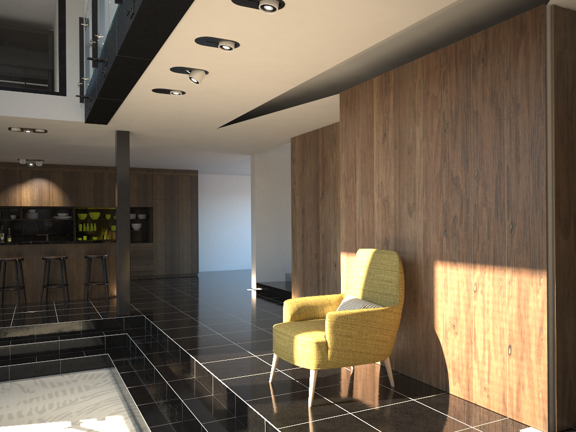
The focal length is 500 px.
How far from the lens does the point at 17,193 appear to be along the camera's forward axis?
1096cm

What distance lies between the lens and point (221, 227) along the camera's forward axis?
14.0m

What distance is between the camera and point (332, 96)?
17.7 ft

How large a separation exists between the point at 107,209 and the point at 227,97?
25.7 ft

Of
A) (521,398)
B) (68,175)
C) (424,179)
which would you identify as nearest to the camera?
(521,398)

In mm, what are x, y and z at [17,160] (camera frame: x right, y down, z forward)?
(-5682, -1320, 10486)

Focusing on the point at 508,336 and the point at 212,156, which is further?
the point at 212,156

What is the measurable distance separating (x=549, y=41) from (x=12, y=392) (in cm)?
615

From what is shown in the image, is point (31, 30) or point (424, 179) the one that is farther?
point (31, 30)

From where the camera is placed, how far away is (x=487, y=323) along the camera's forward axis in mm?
3528

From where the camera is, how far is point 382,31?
357 cm

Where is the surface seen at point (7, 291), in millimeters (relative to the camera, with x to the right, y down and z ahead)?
(-4705, 1153, 8353)

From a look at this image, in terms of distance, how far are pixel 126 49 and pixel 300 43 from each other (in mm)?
1342

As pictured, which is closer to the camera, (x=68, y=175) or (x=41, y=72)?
(x=68, y=175)

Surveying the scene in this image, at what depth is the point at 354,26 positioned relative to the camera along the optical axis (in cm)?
346

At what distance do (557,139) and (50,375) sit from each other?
607 centimetres

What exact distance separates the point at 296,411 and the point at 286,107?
479 cm

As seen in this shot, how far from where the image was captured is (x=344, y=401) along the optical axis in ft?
12.1

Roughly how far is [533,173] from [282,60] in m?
2.17

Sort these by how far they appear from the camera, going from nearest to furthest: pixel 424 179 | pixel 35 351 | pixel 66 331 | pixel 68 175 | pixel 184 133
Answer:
pixel 424 179 < pixel 35 351 < pixel 66 331 < pixel 184 133 < pixel 68 175

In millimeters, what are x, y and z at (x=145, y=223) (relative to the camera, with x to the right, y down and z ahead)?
(-3711, 5, 12980)

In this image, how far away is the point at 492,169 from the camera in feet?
11.4

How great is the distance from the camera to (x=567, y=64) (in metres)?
3.19
